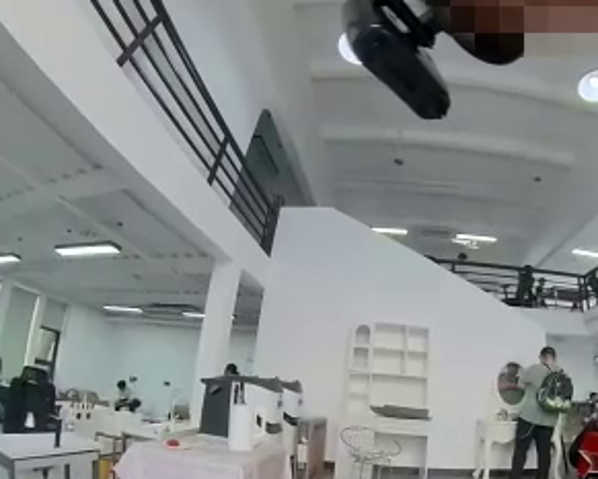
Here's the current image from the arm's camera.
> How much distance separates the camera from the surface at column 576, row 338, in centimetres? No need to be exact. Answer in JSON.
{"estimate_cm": 404}
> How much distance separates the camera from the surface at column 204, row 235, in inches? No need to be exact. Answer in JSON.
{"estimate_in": 121}
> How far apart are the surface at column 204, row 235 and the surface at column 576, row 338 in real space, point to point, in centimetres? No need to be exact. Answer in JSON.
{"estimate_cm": 625}
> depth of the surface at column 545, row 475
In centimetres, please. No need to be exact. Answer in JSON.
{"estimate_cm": 191}
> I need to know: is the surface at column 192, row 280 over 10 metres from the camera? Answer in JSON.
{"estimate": false}
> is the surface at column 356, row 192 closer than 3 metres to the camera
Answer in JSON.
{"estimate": false}
